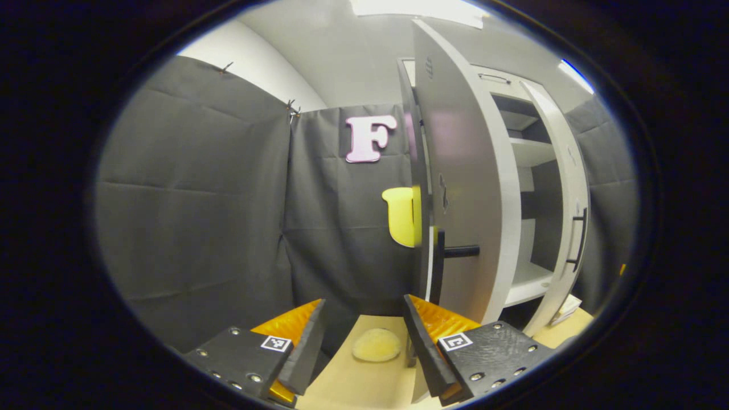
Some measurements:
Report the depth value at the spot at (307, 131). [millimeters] 895
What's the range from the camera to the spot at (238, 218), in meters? 0.614
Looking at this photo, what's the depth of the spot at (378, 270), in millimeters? 813
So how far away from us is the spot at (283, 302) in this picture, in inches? 30.0
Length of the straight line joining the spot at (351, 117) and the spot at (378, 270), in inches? 35.9
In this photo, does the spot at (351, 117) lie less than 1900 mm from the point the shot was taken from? Yes
